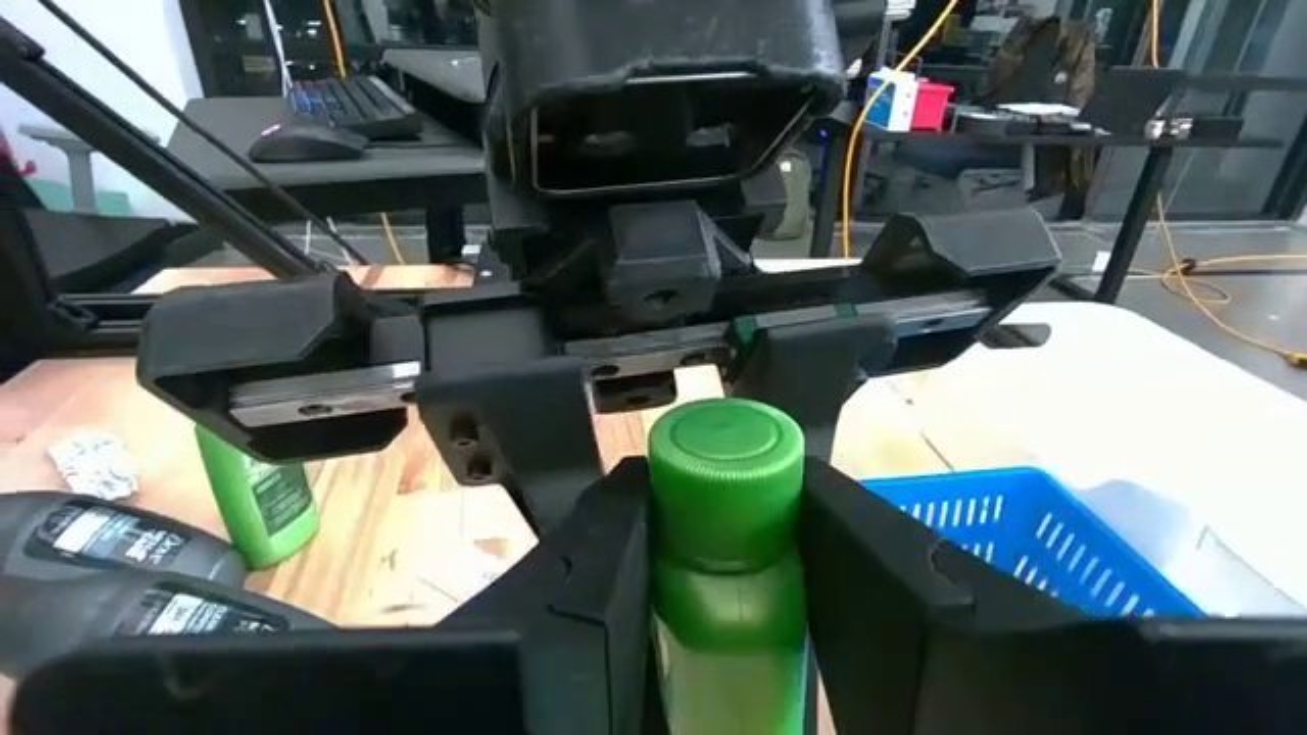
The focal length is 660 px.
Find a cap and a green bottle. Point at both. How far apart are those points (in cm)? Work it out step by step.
Cap: at (723, 439), depth ≈ 9.4 cm
Green bottle: at (260, 491), depth ≈ 29.0 cm
Gap in the image plane ≈ 19.3 cm
Depth gap = 29.0 − 9.4 = 19.6 cm
Total distance = √(gap in the image plane² + depth gap²) = √(19.3² + 19.6²) = 27.5 cm
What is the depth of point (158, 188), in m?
0.424
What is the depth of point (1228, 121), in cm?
233.3
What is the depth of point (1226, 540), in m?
0.226
